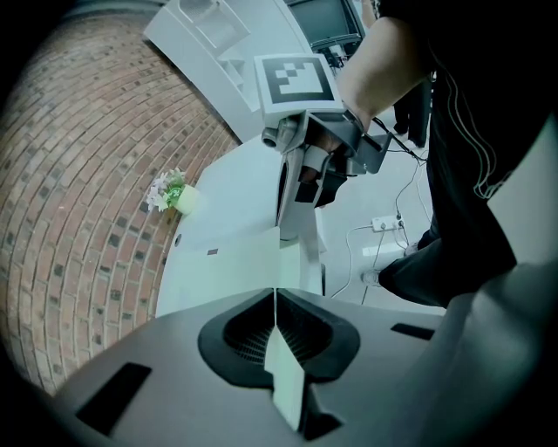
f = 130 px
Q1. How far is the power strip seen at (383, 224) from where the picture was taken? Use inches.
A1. Roughly 30.5 inches.

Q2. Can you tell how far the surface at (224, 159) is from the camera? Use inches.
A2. Roughly 23.8 inches.

